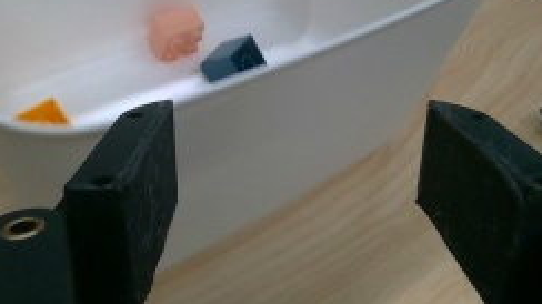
The depth at the orange block near (176,29) is 13 inches.
